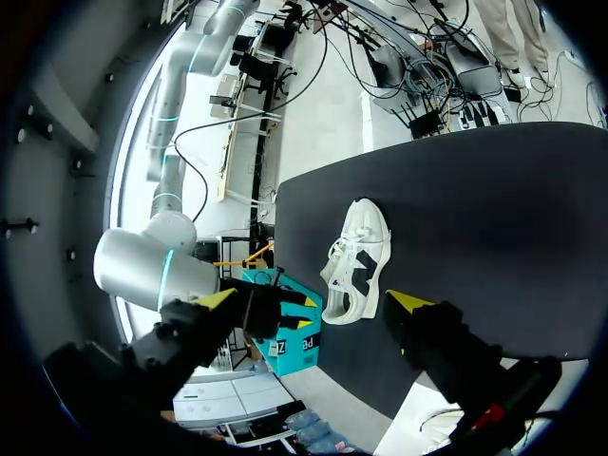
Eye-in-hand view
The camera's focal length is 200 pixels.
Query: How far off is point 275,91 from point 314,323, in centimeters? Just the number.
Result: 369.9
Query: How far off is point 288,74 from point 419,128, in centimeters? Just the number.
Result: 279.0
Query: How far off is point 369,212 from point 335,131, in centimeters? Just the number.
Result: 163.4
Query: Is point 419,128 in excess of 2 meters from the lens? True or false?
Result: false
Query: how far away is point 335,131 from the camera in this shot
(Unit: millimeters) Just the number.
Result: 1791
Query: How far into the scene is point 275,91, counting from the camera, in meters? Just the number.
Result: 3.040
